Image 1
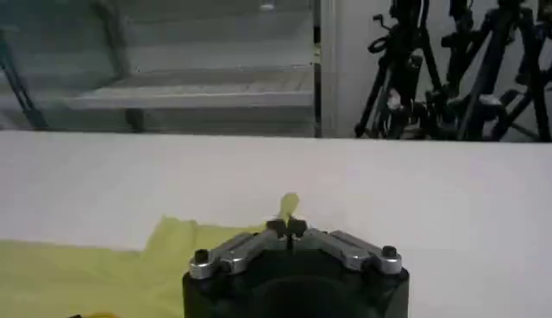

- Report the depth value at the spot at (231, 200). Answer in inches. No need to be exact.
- 11 inches
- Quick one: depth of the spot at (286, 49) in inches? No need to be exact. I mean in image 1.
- 44 inches
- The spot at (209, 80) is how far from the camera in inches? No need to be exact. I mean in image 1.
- 42 inches
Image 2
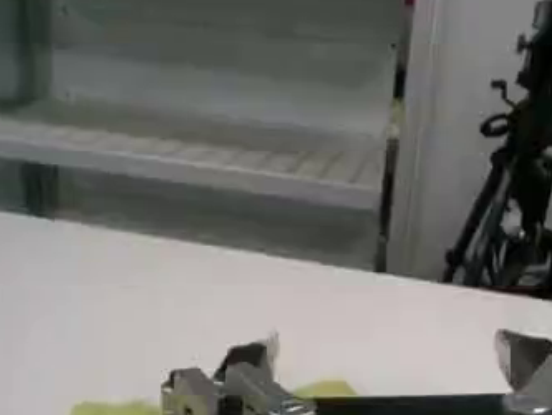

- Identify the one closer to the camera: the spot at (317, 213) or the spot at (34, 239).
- The spot at (34, 239)
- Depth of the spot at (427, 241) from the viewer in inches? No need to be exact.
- 54 inches
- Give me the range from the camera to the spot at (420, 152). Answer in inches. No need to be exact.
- 50 inches
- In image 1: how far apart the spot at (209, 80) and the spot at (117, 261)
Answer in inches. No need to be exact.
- 37 inches
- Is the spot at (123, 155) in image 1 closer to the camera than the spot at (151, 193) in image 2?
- Yes
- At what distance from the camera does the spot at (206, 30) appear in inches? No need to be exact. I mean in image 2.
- 52 inches
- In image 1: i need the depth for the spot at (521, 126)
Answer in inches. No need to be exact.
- 41 inches
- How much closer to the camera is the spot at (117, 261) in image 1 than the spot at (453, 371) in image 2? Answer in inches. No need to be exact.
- 5 inches
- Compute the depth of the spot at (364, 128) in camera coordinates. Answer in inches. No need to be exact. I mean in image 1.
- 46 inches
